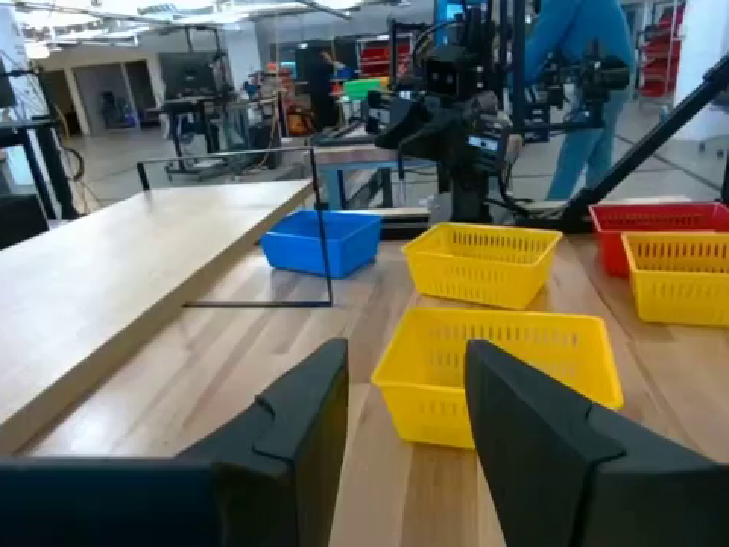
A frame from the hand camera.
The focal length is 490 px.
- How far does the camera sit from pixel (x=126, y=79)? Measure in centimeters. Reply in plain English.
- Along the camera's viewing axis, pixel (x=126, y=79) is 386.0 centimeters out.
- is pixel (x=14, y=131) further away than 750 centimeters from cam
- no
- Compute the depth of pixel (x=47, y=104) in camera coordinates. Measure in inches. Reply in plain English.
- Pixel (x=47, y=104) has a depth from the camera of 146.4 inches.
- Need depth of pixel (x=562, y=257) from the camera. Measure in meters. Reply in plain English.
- Relative to the camera, pixel (x=562, y=257) sits at a depth of 0.634 meters.
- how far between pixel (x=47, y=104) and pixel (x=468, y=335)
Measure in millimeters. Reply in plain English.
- Taking depth into account, pixel (x=47, y=104) and pixel (x=468, y=335) are 4346 millimeters apart.
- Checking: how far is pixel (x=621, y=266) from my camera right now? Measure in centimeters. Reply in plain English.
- Looking through the camera, pixel (x=621, y=266) is about 55.7 centimeters away.
